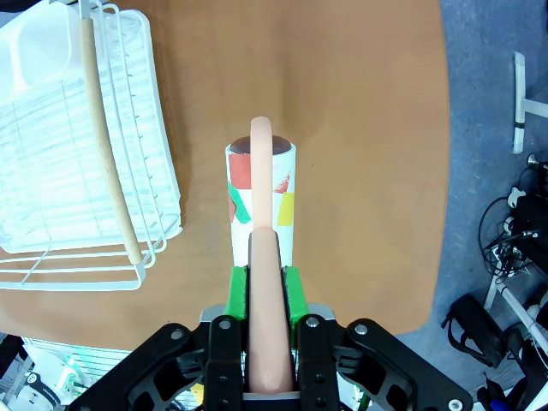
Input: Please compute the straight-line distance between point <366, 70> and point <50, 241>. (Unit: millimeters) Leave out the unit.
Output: 565
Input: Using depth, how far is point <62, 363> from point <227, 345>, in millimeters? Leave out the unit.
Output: 954
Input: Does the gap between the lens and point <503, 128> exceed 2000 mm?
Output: nope
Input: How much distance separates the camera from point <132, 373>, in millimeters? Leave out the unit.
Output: 80
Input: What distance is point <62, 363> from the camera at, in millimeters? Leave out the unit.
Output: 694
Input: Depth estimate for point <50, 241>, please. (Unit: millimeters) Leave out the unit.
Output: 445
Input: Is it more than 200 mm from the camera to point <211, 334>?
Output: nope
